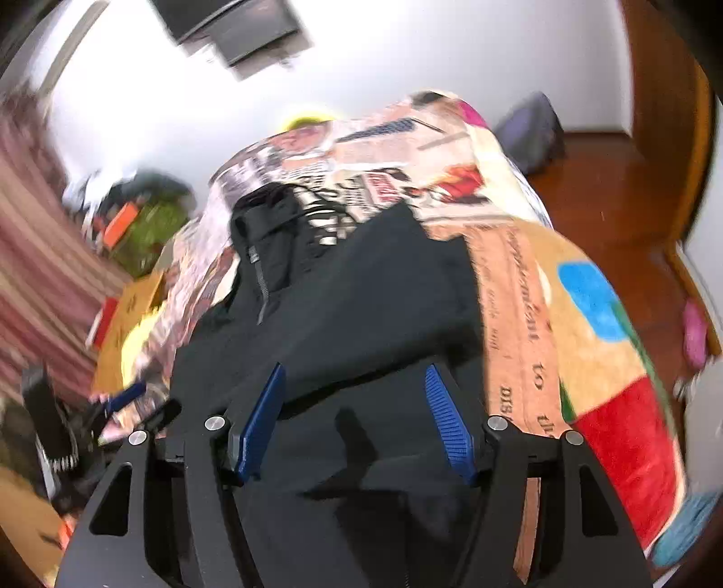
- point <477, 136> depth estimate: 52.8 centimetres
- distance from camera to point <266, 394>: 8.9 centimetres
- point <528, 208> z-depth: 39.7 centimetres
